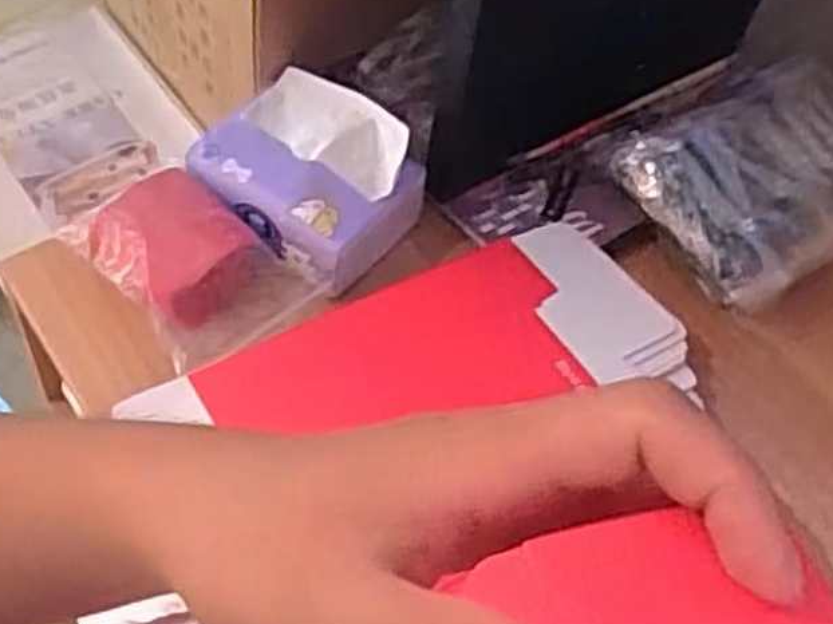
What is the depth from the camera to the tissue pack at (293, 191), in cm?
71.2
